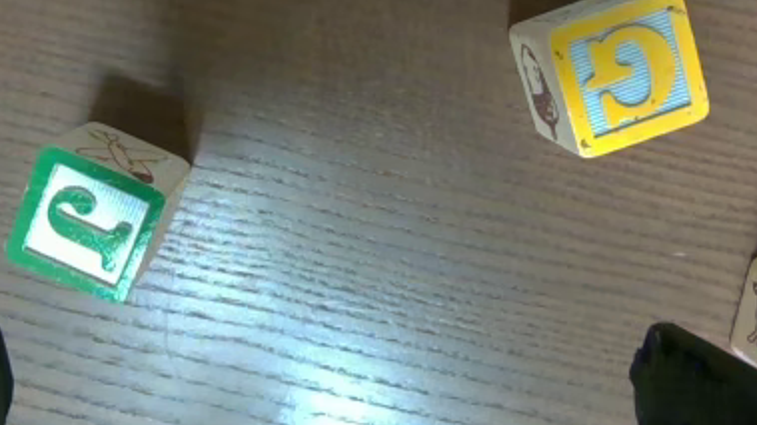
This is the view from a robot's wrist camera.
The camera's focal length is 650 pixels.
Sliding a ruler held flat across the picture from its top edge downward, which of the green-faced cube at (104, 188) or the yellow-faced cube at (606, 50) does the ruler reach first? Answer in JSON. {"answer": "the yellow-faced cube"}
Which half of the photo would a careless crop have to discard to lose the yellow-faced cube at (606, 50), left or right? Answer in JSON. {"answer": "right"}
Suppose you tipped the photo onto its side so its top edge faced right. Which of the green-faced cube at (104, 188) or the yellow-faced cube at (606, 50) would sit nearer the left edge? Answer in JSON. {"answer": "the green-faced cube"}
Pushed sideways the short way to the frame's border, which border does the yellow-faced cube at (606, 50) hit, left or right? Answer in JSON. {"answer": "right"}
